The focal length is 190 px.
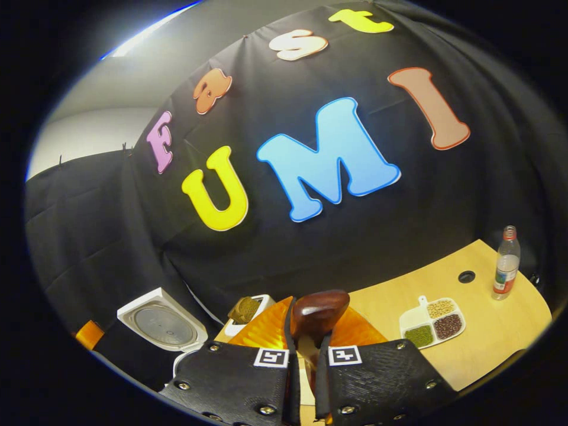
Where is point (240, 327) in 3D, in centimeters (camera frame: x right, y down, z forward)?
(-12.9, 35.2, 42.1)

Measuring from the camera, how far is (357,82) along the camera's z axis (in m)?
0.363

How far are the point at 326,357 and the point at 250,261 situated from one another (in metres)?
0.614

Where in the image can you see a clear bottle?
(506,264)

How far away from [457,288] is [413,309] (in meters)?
0.136

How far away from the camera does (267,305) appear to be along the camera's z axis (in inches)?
19.35

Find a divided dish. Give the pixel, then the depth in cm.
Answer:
(432, 323), 25.5 cm

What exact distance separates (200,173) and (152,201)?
15.24 inches

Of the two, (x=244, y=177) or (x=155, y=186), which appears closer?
(x=244, y=177)

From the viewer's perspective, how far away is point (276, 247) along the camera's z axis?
0.593m

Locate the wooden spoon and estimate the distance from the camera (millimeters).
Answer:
(317, 313), 79 millimeters

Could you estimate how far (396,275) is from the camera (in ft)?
1.576

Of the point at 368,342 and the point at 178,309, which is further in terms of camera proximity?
the point at 178,309

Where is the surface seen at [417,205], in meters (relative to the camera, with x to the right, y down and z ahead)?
(0.340, -0.025, 0.399)

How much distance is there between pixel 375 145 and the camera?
0.398m

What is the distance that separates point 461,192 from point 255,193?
60.5 centimetres

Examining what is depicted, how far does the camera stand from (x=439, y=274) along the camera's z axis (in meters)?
0.377

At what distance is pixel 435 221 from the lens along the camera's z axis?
0.390 metres

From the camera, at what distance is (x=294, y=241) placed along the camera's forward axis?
0.563m
